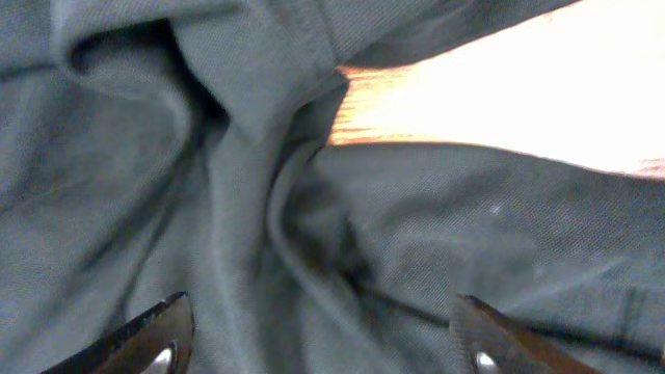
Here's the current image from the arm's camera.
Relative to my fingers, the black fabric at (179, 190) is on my left.
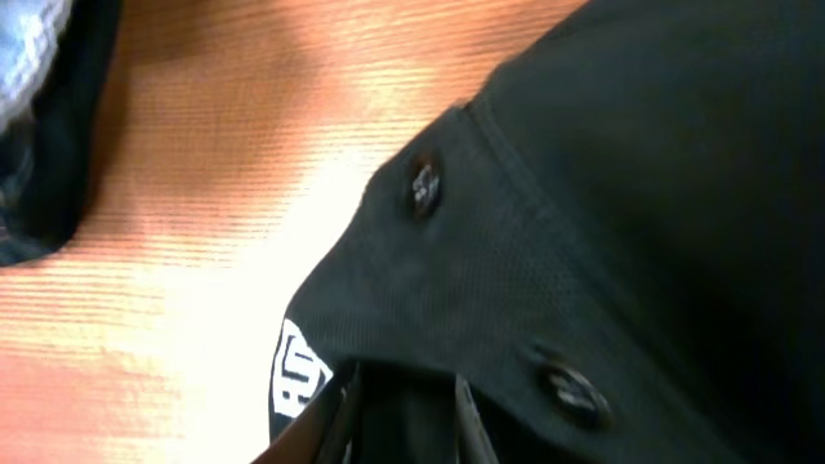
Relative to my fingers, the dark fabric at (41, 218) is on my left.
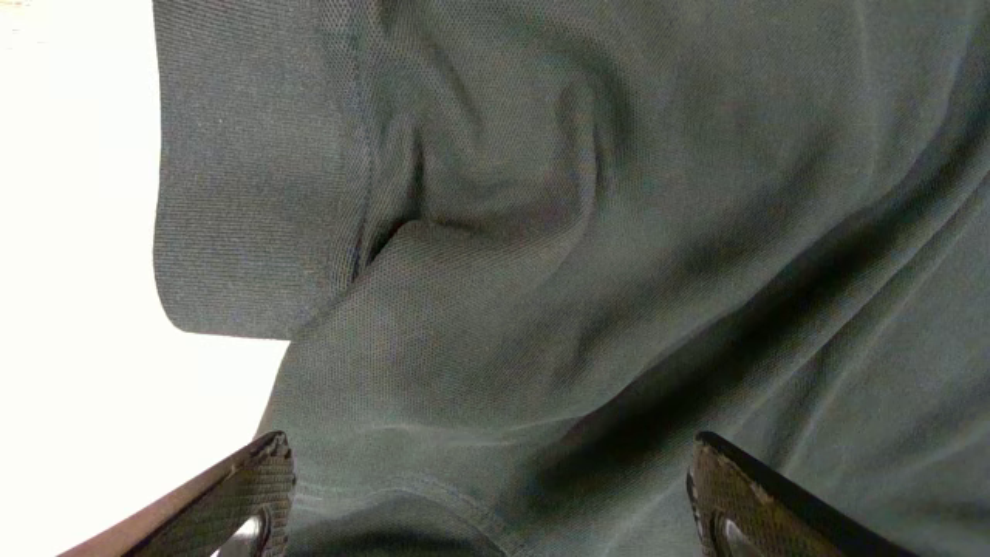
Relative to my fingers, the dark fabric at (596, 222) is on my right.
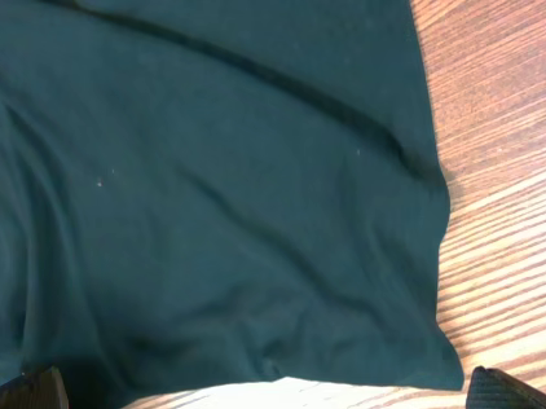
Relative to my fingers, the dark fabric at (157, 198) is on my left.
